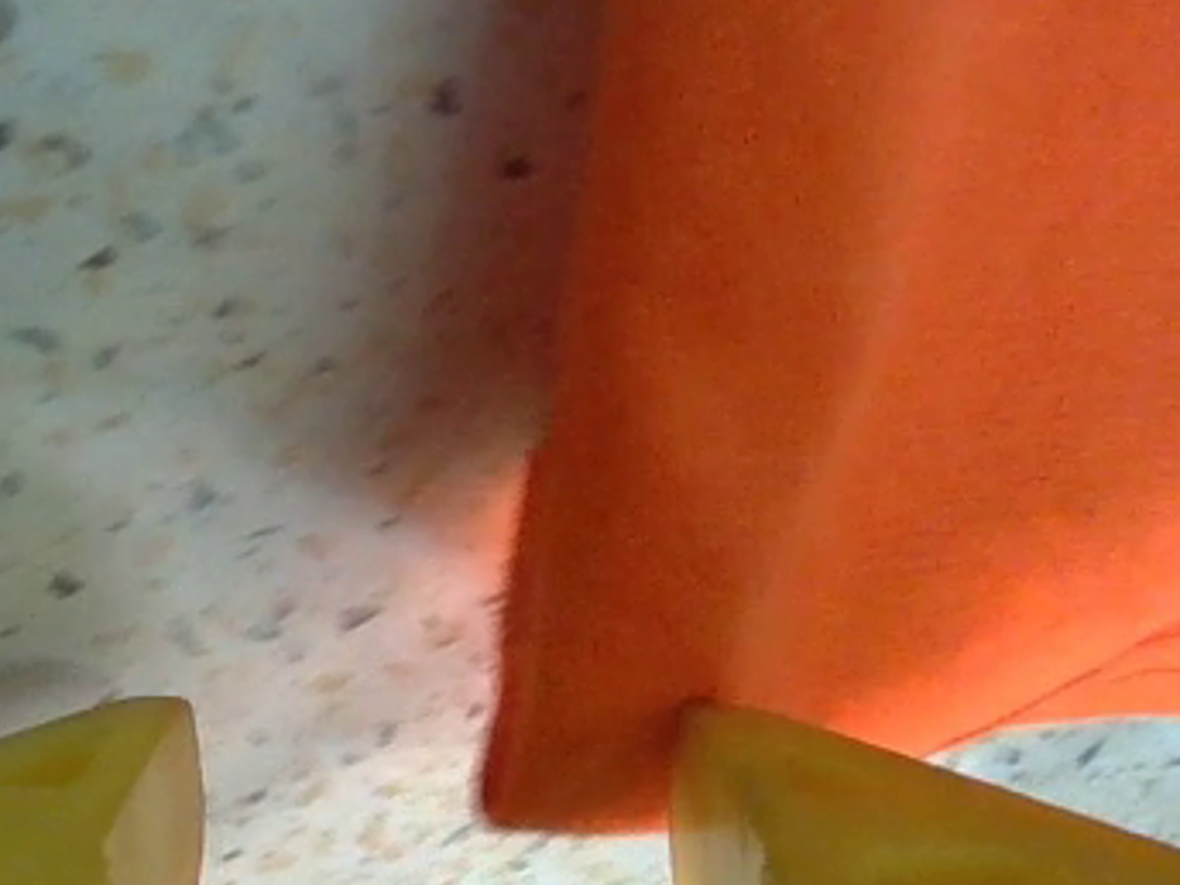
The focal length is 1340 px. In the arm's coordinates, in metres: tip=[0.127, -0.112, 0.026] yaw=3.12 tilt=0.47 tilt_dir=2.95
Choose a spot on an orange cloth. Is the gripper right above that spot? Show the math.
Orange cloth: at (1037, 361)
Going straight down, the gripper lands at: (332, 603)
Gap right in the image ~ 0.067 m
Gap up in the image ~ 0.007 m
Image right, in the arm's axes = (cos(yaw), sin(yaw)) = (cos(3.12), sin(3.12)) = (-1.000, 0.022)
Image up, in the arm's axes = (-sin(yaw), cos(yaw)) = (-0.022, -1.000)
Move = gap right * image right + gap up * image up = 0.067 * (-1.000, 0.022) + 0.007 * (-0.022, -1.000) = (-0.067, -0.006) m
Goal = tip + move = (0.127, -0.112) + (-0.067, -0.006) = (0.060, -0.118) m
Length of the move = sqrt((-0.067)**2 + (-0.006)**2) = 0.067 m
Lined up (within 0.02 m)? 0.067 >= 0.02, so no
